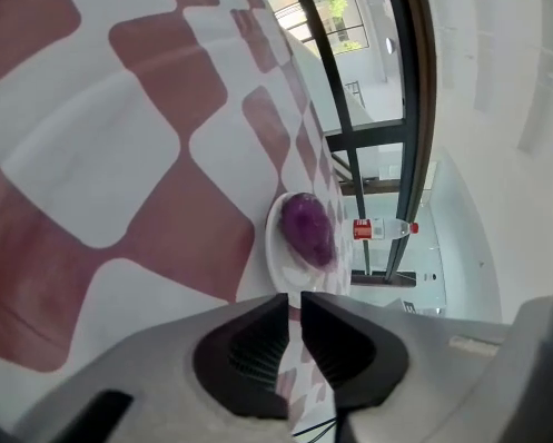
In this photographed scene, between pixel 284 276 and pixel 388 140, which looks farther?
pixel 388 140

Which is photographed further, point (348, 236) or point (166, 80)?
point (348, 236)

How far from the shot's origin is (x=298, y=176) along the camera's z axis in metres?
0.24

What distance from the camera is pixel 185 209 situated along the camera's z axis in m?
0.10

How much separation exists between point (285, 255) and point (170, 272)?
12.6 centimetres

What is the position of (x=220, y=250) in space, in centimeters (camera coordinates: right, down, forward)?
(-4.1, 2.2, 11.9)

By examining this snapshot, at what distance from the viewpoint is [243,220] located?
0.461ft

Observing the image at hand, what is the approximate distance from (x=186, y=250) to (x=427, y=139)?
60.9 centimetres

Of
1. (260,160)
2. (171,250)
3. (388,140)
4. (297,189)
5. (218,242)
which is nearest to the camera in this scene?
(171,250)

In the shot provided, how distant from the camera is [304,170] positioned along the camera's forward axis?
0.26 meters

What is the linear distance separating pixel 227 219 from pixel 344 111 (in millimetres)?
475

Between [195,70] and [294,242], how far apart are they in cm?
17.5

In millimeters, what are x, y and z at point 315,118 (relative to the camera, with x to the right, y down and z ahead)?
(86, -234, 335)

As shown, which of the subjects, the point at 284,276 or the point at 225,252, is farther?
the point at 284,276

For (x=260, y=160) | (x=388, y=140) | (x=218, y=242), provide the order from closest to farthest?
(x=218, y=242), (x=260, y=160), (x=388, y=140)

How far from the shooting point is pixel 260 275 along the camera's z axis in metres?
0.15

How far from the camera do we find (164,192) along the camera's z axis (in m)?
0.09

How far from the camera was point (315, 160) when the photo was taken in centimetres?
31.1

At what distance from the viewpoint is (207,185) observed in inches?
4.40

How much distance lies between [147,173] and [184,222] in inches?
1.39

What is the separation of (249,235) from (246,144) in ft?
0.28

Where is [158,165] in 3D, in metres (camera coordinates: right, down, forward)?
(-0.068, -0.031, 0.083)

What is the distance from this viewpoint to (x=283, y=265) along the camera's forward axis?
0.612ft
